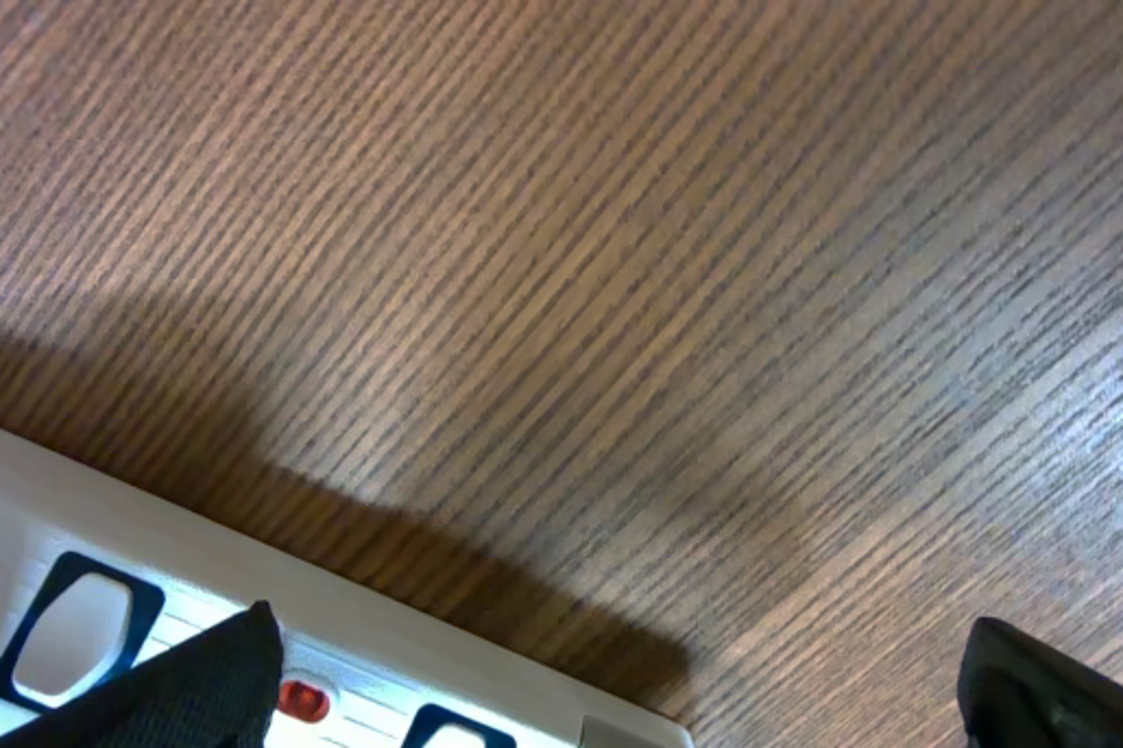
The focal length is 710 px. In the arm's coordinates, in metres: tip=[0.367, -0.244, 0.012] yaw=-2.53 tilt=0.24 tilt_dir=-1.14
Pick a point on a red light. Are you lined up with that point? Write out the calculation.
Red light: pixel (306, 705)
Spot straight below the gripper: (615, 574)
Offset right in the picture ≈ -0.044 m
Offset up in the picture ≈ -0.011 m
Picture right, in the arm's axes = (cos(yaw), sin(yaw)) = (cos(-2.53), sin(-2.53)) = (-0.819, -0.574)
Picture up, in the arm's axes = (-sin(yaw), cos(yaw)) = (0.574, -0.819)
Move = offset right × picture right + offset up × picture up = -0.044 × (-0.819, -0.574) + (-0.011) × (0.574, -0.819) = (0.030, 0.034) m
New position = tip + move = (0.367, -0.244) + (0.030, 0.034) = (0.397, -0.210) m
Distance to move = √(0.030² + 0.034²) = 0.045 m
Lined up (within 0.02 m)? 0.045 ≥ 0.02, so no
